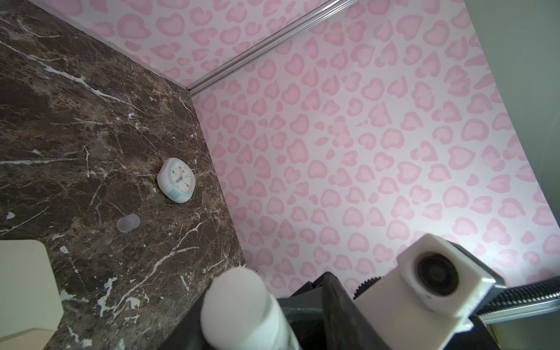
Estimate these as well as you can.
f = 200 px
<question>If the white tube and the clock were towed in a line straight toward the camera, would the white tube be in front?</question>
<answer>yes</answer>
<question>If a scanner read this picture from top to bottom, which of the clock or the white tube would get scanned last?</question>
<answer>the white tube</answer>
<question>Suppose a person claims the white tube is closer to the lens than the clock. Is that person wrong or right?</question>
<answer>right</answer>
<question>If the gripper must move away from the clock, should it shift left or right in this view?</question>
<answer>right</answer>
